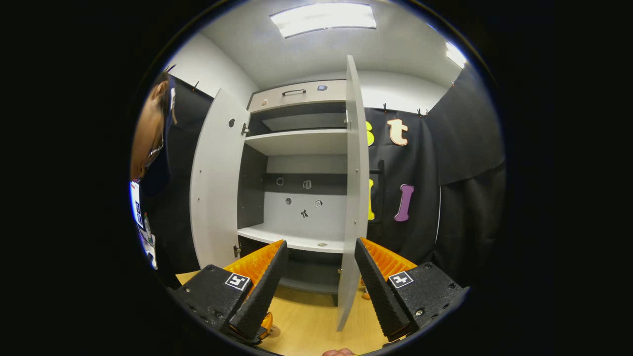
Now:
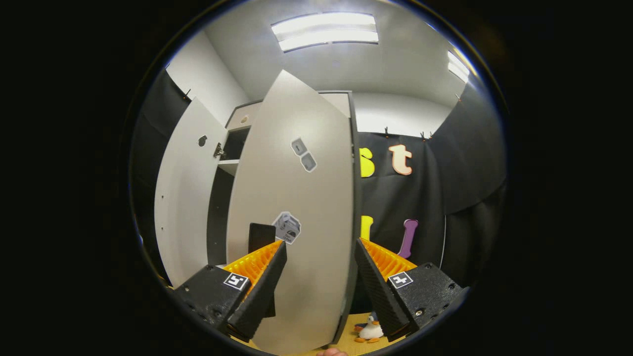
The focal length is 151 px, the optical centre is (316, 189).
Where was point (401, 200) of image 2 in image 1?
[398, 166]
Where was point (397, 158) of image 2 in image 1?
[394, 131]
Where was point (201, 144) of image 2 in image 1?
[230, 125]
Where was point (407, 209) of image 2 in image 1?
[404, 175]
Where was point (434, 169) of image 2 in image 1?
[429, 142]
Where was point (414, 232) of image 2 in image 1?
[410, 196]
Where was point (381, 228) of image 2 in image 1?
[380, 189]
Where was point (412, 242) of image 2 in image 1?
[409, 205]
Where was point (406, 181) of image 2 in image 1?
[403, 150]
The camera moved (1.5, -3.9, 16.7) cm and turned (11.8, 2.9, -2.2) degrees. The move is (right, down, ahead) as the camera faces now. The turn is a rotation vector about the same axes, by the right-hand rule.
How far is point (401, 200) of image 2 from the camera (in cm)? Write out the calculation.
Same point in image 1: (398, 166)
Lens distortion: too large to triangulate
Estimated depth ≈ 79.1 cm
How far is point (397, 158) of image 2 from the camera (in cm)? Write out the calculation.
Same point in image 1: (394, 131)
Lens distortion: too large to triangulate
Estimated depth ≈ 88.1 cm
